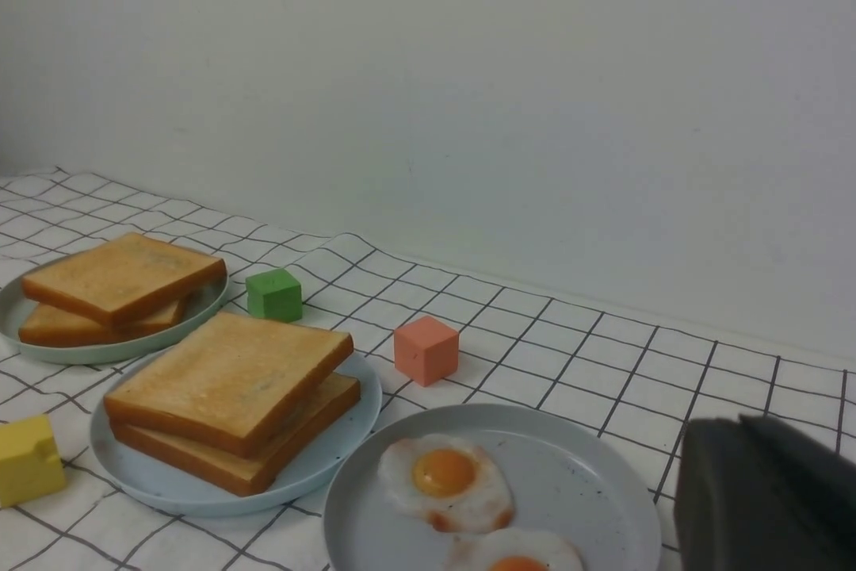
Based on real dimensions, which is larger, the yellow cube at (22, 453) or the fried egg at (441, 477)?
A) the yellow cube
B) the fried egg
B) the fried egg

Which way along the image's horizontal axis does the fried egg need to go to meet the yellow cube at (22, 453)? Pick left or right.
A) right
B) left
B) left

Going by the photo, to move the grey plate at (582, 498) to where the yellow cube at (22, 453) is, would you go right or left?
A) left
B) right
A) left

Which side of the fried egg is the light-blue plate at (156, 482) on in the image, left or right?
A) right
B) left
B) left

